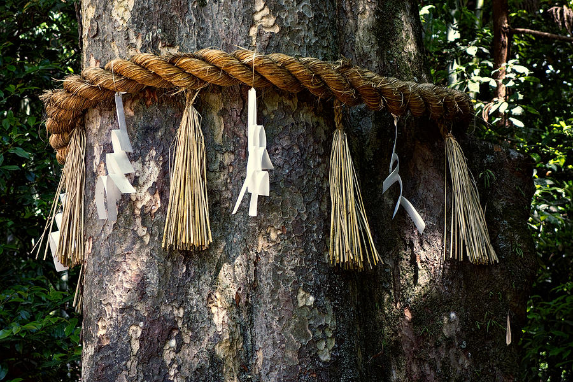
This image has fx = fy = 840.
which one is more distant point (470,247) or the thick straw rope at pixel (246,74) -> Point (470,247).
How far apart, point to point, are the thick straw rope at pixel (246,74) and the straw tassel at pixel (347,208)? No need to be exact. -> Around 0.5 meters.
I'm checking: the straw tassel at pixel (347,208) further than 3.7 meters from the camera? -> Nope.
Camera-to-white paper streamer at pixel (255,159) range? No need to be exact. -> Around 2.4 meters.
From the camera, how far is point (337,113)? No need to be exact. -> Around 2.6 meters.
